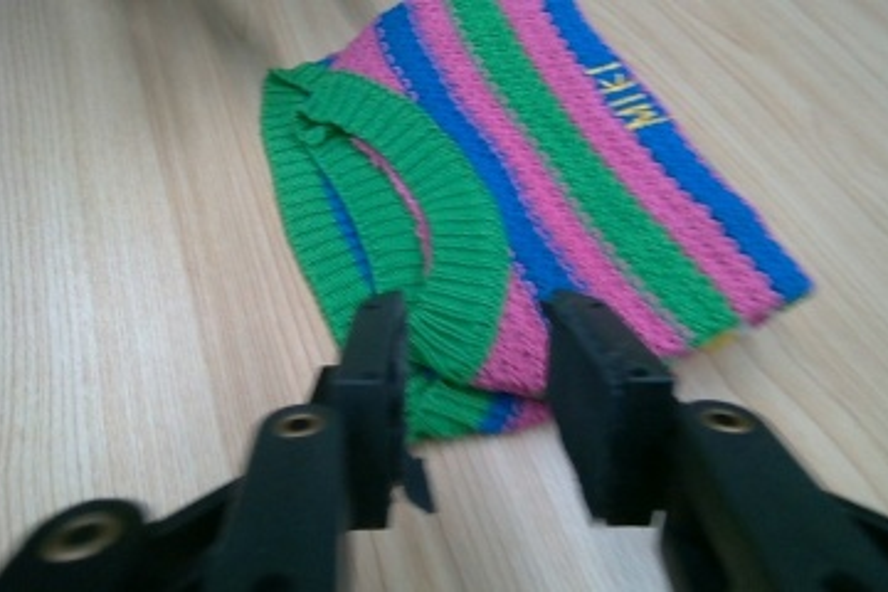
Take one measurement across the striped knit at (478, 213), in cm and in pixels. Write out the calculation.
Actual size ≈ 12.6 cm
Edge pixels: (317, 295), (670, 118)
Size in pixels = √((670 − 317)² + (295 − 118)²) = 395 px
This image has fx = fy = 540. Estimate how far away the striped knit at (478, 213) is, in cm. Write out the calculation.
Depth = focal length × actual size ÷ size in pixels = 540 × 12.6 ÷ 395 = 17.2 cm
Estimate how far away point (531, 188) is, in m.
0.17
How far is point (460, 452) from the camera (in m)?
0.15
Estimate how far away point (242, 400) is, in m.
0.15
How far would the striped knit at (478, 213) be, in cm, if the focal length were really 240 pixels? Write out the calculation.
Depth = focal length × actual size ÷ size in pixels = 240 × 12.6 ÷ 395 = 7.7 cm
